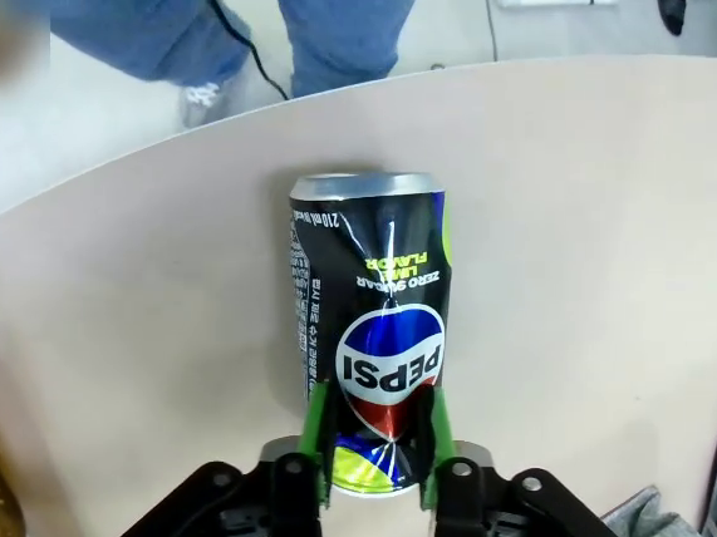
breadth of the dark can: 5 centimetres
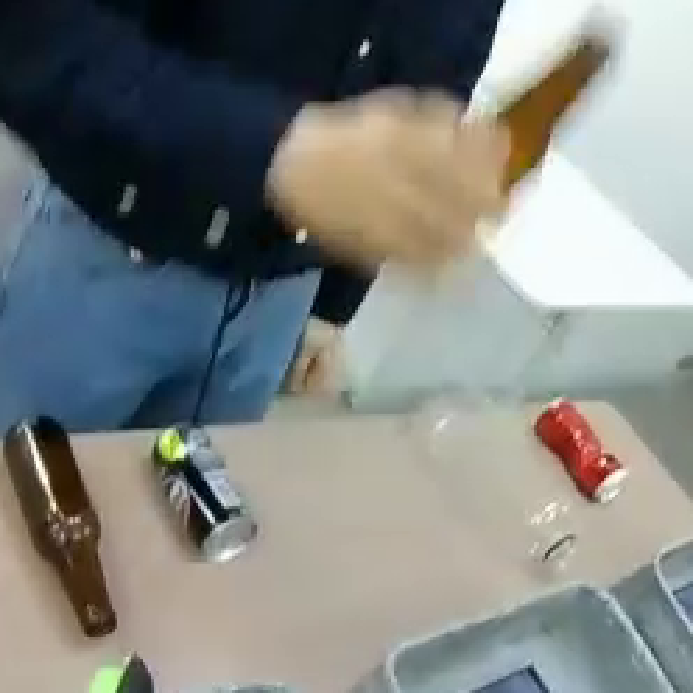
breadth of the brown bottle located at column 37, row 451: 5 centimetres
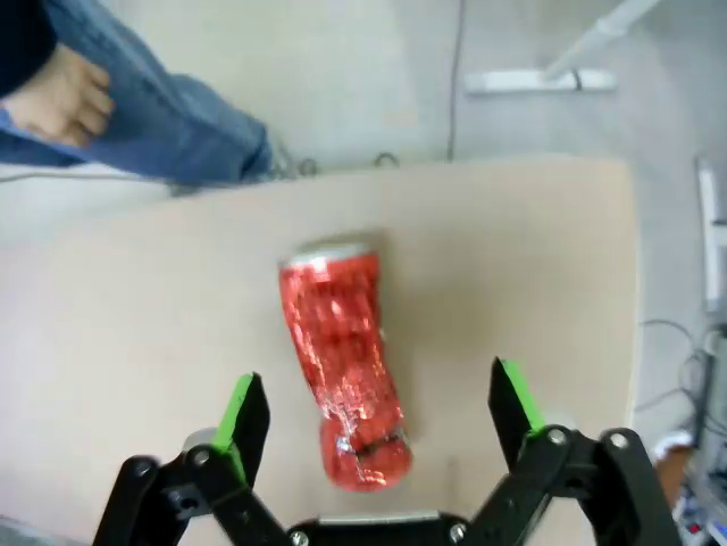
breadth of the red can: 4 centimetres
